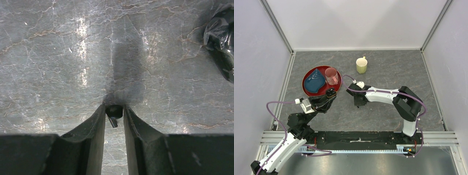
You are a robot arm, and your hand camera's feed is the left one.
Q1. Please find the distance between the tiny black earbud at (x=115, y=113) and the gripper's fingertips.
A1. Estimated at 6mm.

